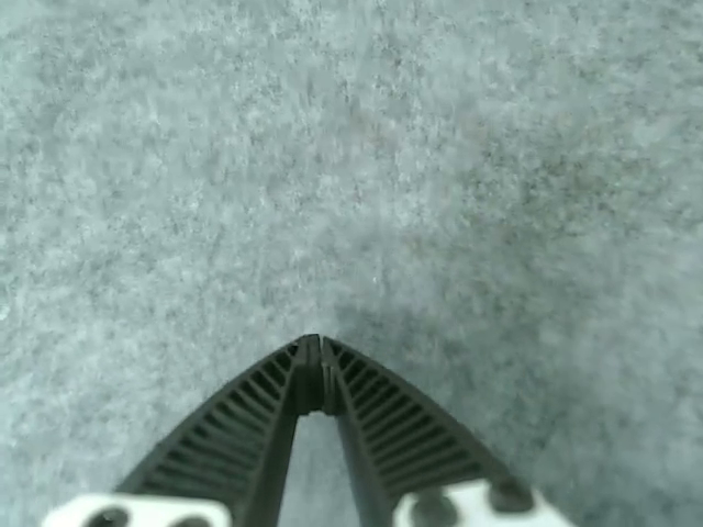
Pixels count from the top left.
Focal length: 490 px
The spot at column 386, row 459 lies at roughly 0.086 meters from the camera.
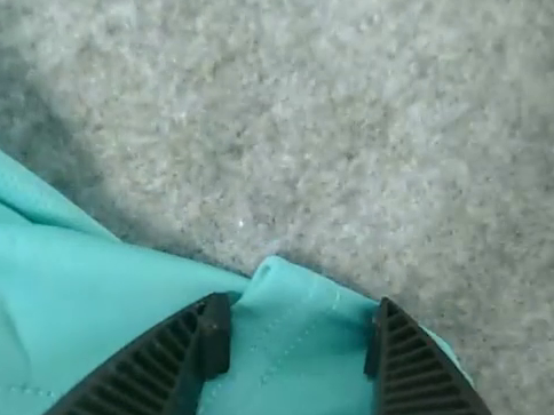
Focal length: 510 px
The spot at column 385, row 343 lies at roughly 0.107 meters from the camera.
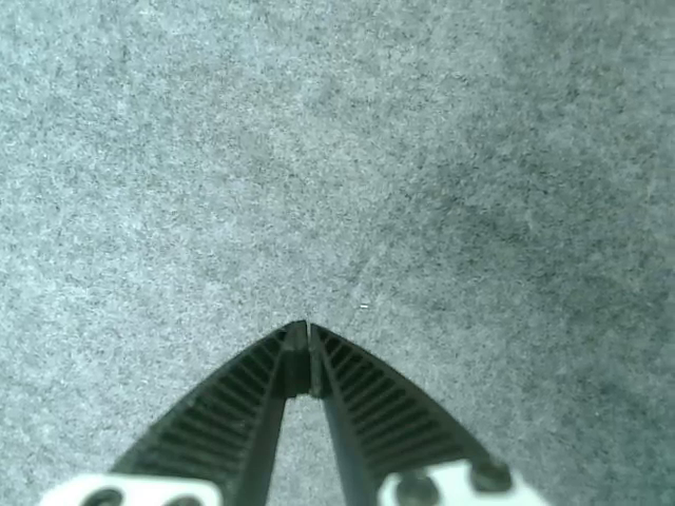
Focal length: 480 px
The spot at column 550, row 77 lies at roughly 0.198 meters from the camera.
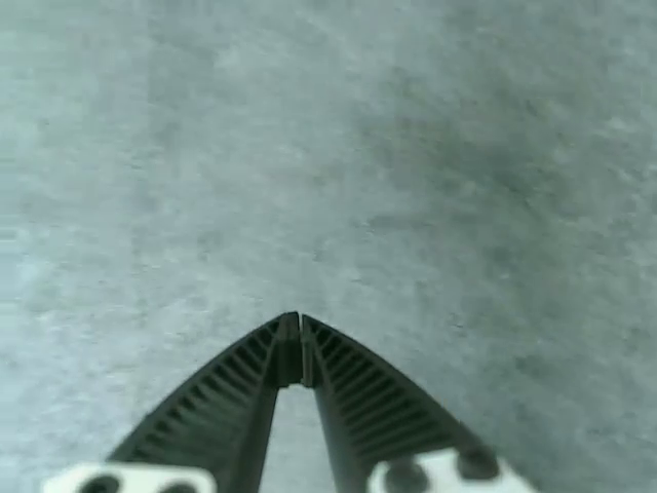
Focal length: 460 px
The spot at column 400, row 317 lies at roughly 0.238 meters from the camera.
